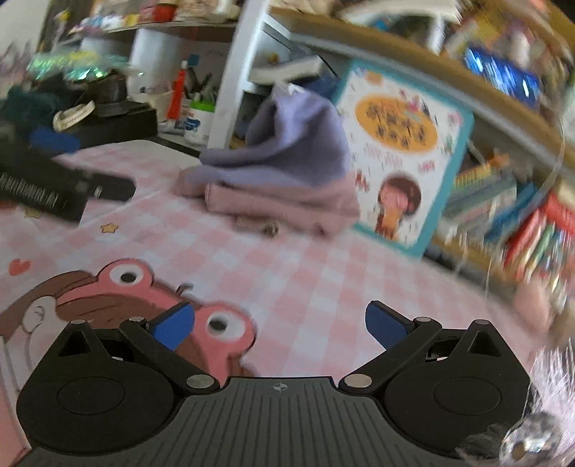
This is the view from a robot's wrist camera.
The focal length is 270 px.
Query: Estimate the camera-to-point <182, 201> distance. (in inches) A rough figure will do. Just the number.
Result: 13
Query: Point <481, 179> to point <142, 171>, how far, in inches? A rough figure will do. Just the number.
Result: 24
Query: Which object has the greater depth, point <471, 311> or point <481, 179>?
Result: point <481, 179>
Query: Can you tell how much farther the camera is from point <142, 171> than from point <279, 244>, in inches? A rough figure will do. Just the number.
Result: 3
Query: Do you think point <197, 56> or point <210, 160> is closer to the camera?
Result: point <210, 160>
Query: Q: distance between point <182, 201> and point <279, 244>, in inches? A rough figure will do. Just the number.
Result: 6
